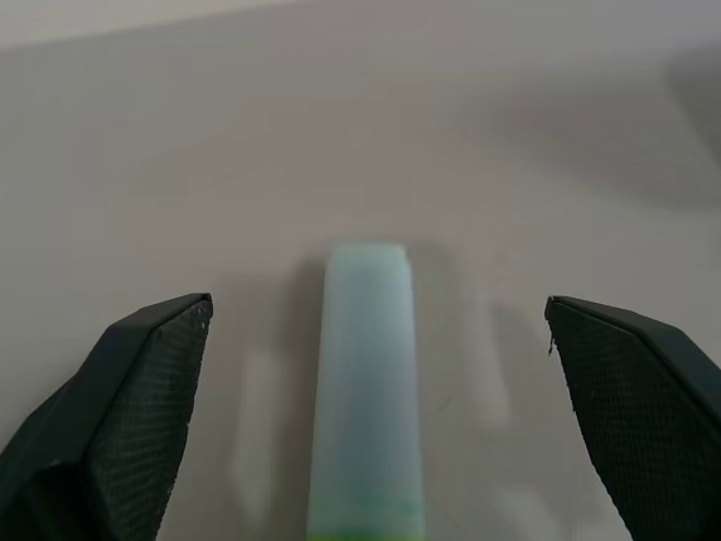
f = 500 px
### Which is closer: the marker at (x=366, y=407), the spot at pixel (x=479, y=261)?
marker at (x=366, y=407)

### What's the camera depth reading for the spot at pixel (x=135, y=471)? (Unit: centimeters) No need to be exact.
7

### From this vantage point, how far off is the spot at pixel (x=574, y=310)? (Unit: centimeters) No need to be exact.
9

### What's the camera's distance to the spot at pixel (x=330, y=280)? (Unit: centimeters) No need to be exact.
14

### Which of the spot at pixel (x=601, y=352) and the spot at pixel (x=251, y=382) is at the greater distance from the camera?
spot at pixel (x=251, y=382)

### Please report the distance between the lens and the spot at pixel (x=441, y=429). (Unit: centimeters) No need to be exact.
12

